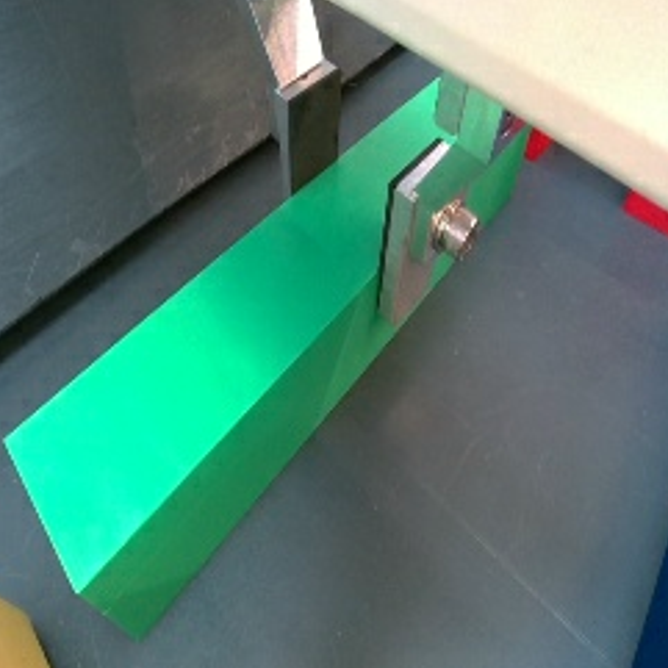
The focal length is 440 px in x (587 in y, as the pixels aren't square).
Prompt: What's the distance from my viewpoint to the point at (78, 29)? Tell me briefly.
Response: Estimated at 16.9 centimetres.

Prompt: how far apart the point at (117, 128) and the point at (78, 29)
Tell me briefly.
Response: About 3.1 centimetres, straight-line.

Prompt: which is deeper the point at (472, 18) or the point at (117, 128)
Tell me briefly.
Response: The point at (117, 128) is more distant.

Prompt: What's the z-distance of the point at (600, 583) from the camera? Tell me briefly.
Response: Close to 12.0 centimetres.

Prompt: Estimate depth: the point at (106, 370). Tell me briefly.
Response: Somewhere near 12.5 centimetres.

